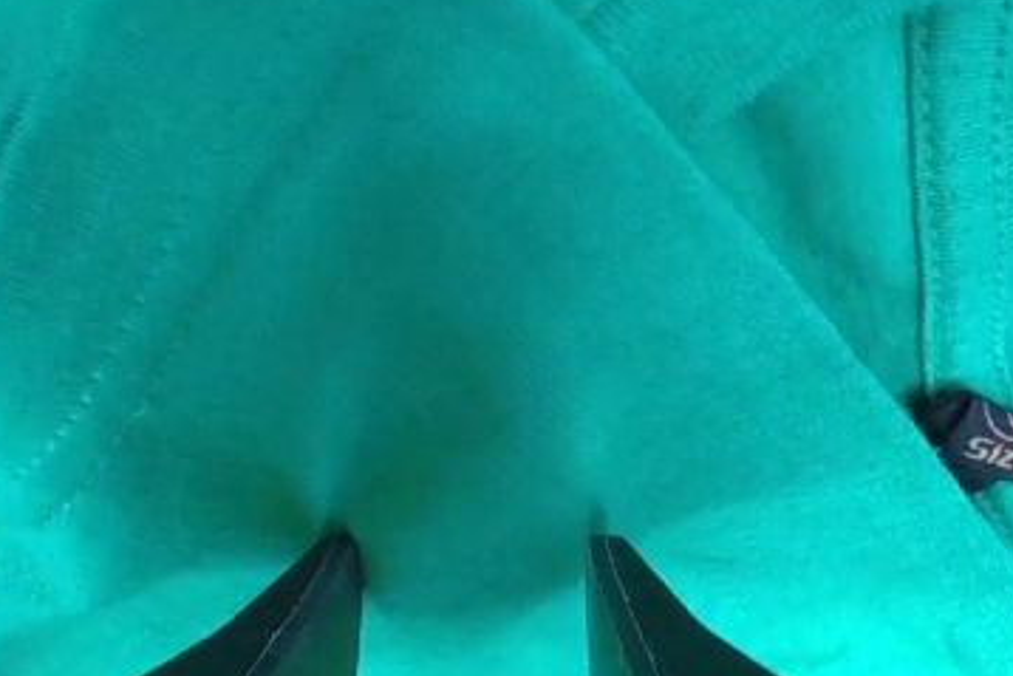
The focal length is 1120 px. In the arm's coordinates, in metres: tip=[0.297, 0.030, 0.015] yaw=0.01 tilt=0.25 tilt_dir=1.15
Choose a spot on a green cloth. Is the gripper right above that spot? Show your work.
Green cloth: pixel (162, 156)
Where the gripper would land: (469, 565)
Gap right in the image: about -0.029 m
Gap up in the image: about 0.059 m
Image right, in the arm's axes = (cos(yaw), sin(yaw)) = (cos(0.01), sin(0.01)) = (1.000, 0.010)
Image up, in the arm's axes = (-sin(yaw), cos(yaw)) = (-0.010, 1.000)
Move = gap right * image right + gap up * image up = -0.029 * (1.000, 0.010) + 0.059 * (-0.010, 1.000) = (-0.030, 0.059) m
Target = tip + move = (0.297, 0.030) + (-0.030, 0.059) = (0.267, 0.089) m
Distance to move = sqrt((-0.030)^2 + 0.059^2) = 0.066 m
Lined up (within 0.02 m)? 0.066 >= 0.02, so no
